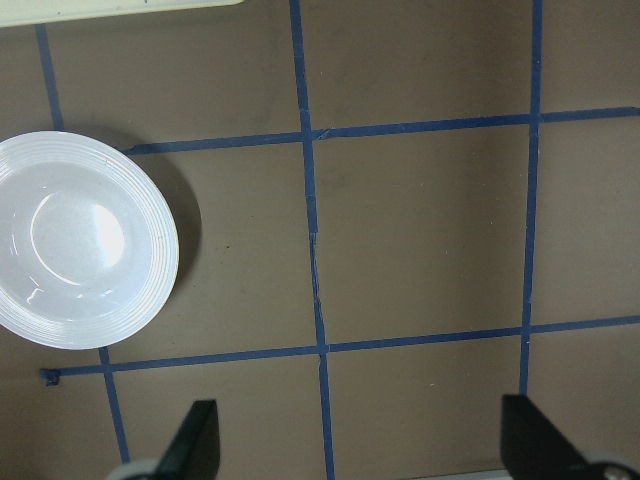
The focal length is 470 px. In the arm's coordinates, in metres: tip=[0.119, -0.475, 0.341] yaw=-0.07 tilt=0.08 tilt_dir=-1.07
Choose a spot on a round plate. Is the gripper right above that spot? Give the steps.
Round plate: at (90, 237)
Spot straight below the gripper: (319, 236)
Offset right in the picture ≈ -0.237 m
Offset up in the picture ≈ 0.008 m
Picture right, in the arm's axes = (cos(yaw), sin(yaw)) = (cos(-0.07), sin(-0.07)) = (0.998, -0.070)
Picture up, in the arm's axes = (-sin(yaw), cos(yaw)) = (0.070, 0.998)
Move = offset right × picture right + offset up × picture up = -0.237 × (0.998, -0.070) + 0.008 × (0.070, 0.998) = (-0.236, 0.025) m
Target = tip + move = (0.119, -0.475) + (-0.236, 0.025) = (-0.117, -0.450) m
Distance to move = √((-0.236)² + 0.025²) = 0.237 m
Lined up (within 0.02 m)? 0.237 ≥ 0.02, so no
